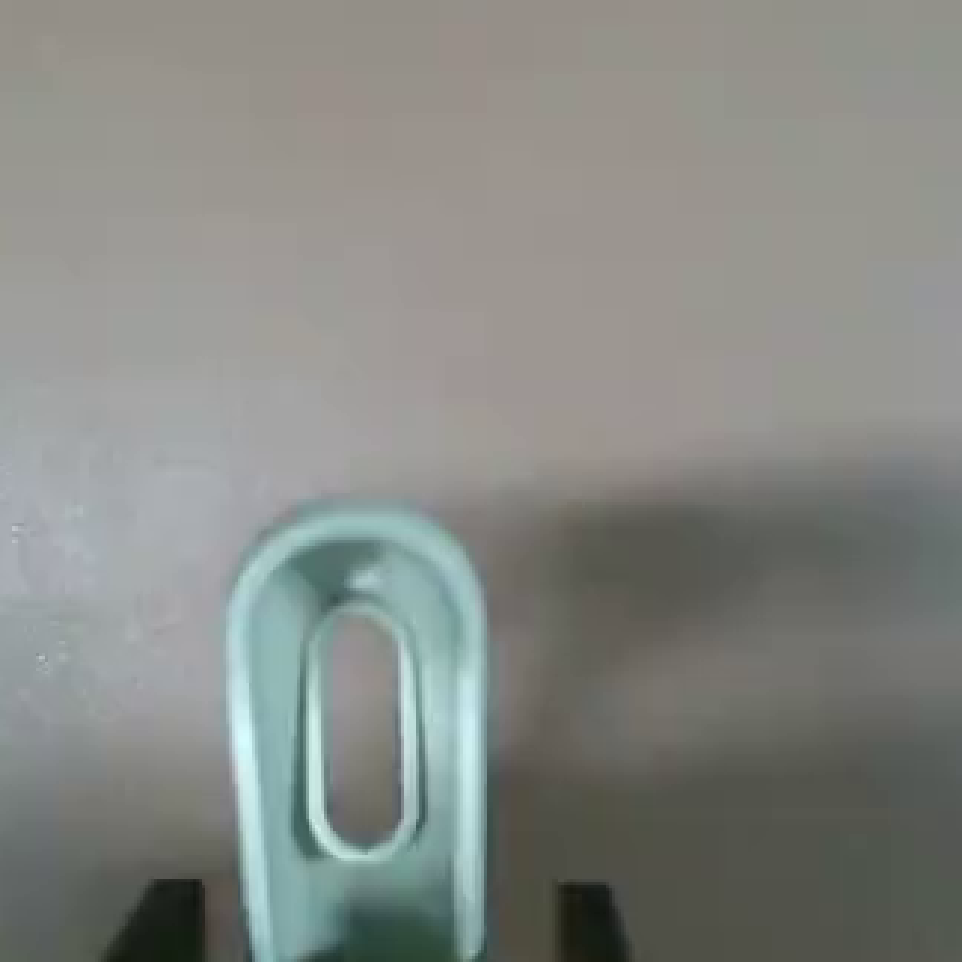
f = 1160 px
> Distance the end effector must still advance to draw even with the dustpan handle at (357, 782)? [inches]
3
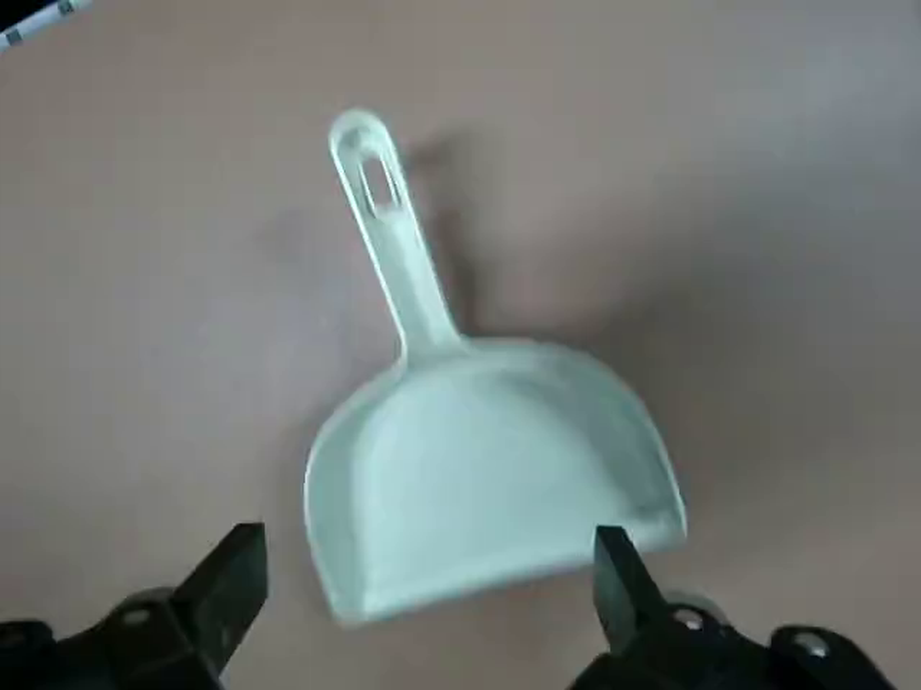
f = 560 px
> Distance the end effector must still advance to draw even with the dustpan at (490, 469)? [inches]
8
